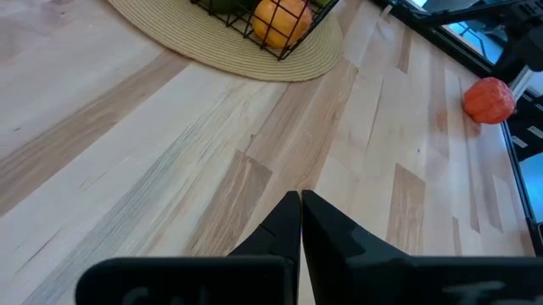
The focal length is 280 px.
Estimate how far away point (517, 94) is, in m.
0.570
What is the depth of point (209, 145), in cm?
24.8
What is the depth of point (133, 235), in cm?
18.6
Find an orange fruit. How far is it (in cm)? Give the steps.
Position in the image: (283, 24)
Edge pixels: (252, 24), (310, 24)
Apparent size = 310 − 252 = 58 px
Physical size ≈ 7.1 cm
Distance = focal length × physical size ÷ apparent size = 280 × 7.1 ÷ 58 = 34.3 cm
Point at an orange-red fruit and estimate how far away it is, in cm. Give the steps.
Position in the image: (489, 101)
Edge pixels: (473, 84), (505, 119)
Apparent size = √((505 − 473)² + (119 − 84)²) = 47 px
Physical size ≈ 8.0 cm
Distance = focal length × physical size ÷ apparent size = 280 × 8.0 ÷ 47 = 47.7 cm
